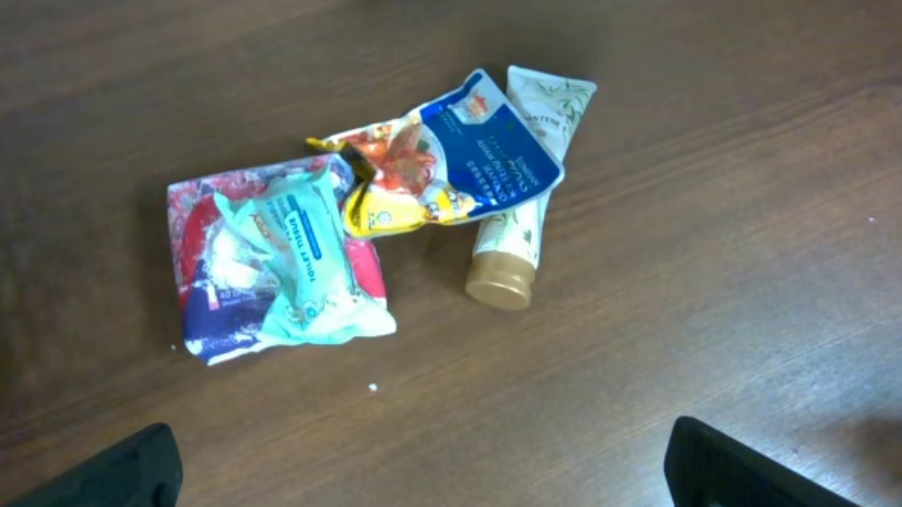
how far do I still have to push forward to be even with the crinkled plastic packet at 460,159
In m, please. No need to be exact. Roughly 0.31 meters.
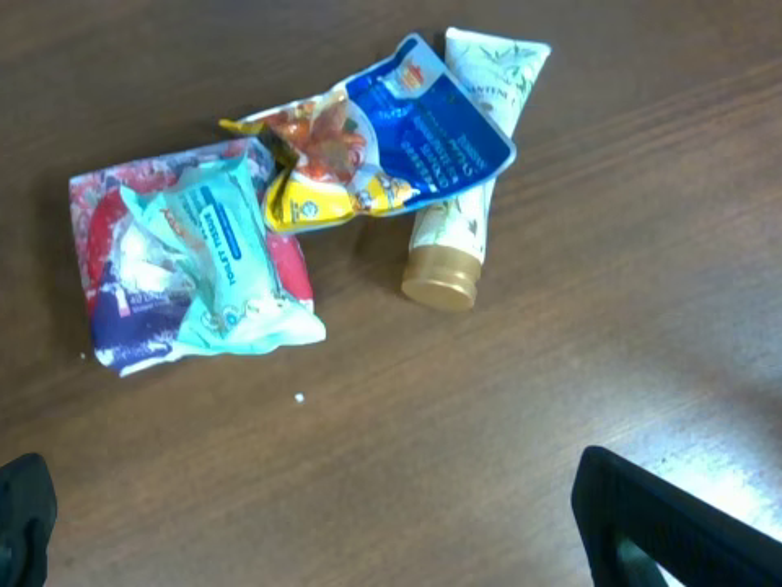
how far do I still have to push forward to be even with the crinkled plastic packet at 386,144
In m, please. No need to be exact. Roughly 0.29 meters.
